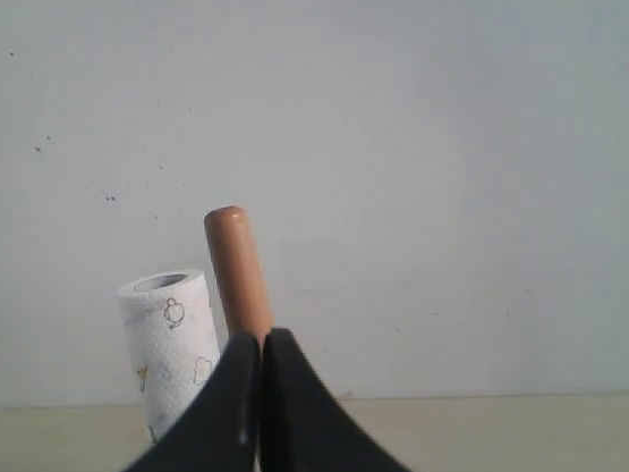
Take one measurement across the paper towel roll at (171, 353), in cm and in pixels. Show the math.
Actual size: about 8.0 cm
Edge pixels: (132, 362), (216, 345)
Apparent size = sqrt((216 - 132)^2 + (362 - 345)^2) = 86 px
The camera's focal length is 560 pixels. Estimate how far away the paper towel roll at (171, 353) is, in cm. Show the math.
Depth = focal length * actual size / apparent size = 560 * 8.0 / 86 = 52.1 cm
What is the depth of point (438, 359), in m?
0.702
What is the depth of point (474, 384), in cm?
69.4
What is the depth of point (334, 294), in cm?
72.7
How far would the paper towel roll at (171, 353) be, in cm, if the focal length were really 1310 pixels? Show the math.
Depth = focal length * actual size / apparent size = 1310 * 8.0 / 86 = 121.9 cm
